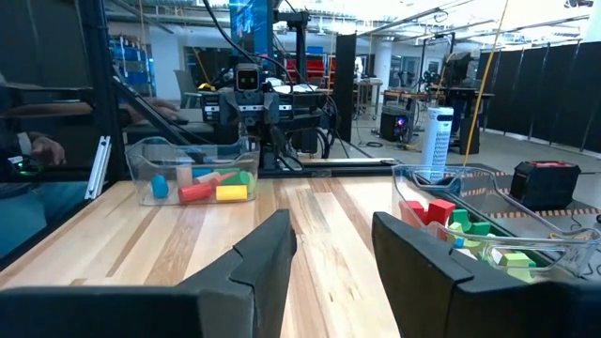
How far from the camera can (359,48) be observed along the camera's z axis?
17.160ft

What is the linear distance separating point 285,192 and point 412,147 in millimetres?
4193

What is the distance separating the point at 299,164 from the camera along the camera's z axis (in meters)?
0.837

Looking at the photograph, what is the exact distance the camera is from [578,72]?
4587mm

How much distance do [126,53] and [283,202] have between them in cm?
493.2

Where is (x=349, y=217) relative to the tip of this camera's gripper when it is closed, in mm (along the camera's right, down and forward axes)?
(74, 67, 461)

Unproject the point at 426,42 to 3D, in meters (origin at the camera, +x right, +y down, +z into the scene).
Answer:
(2.081, -2.183, 5.177)

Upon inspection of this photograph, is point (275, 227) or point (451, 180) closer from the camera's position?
point (275, 227)

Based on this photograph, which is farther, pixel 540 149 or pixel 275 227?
pixel 540 149

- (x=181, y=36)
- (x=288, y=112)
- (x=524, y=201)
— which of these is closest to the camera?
(x=288, y=112)

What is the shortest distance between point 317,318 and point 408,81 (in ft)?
18.130

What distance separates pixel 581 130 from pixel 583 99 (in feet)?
1.504

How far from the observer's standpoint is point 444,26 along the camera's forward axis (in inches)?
205.22

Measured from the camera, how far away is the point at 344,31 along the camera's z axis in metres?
5.135

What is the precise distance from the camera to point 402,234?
3.34 inches

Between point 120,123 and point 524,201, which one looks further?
point 524,201

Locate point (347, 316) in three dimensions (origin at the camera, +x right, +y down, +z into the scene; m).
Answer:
(0.048, 0.159, 0.334)

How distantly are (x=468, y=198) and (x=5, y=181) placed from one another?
102.6 cm

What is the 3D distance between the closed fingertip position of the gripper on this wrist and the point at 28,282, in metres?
0.436

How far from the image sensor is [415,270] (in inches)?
2.88

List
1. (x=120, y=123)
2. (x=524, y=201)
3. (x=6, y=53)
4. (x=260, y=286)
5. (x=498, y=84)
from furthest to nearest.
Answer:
(x=498, y=84) → (x=524, y=201) → (x=6, y=53) → (x=120, y=123) → (x=260, y=286)

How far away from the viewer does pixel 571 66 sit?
467.9 cm

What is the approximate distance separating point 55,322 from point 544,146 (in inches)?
252.35

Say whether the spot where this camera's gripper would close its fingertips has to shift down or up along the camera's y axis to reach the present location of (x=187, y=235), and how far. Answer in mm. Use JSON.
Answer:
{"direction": "down", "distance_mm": 83}

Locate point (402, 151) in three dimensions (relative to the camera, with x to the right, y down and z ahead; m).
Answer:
(1.339, -0.268, 4.185)

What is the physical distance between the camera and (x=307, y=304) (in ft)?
1.144

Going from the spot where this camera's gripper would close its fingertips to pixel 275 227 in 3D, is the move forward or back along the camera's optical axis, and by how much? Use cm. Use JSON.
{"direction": "back", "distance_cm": 1.9}
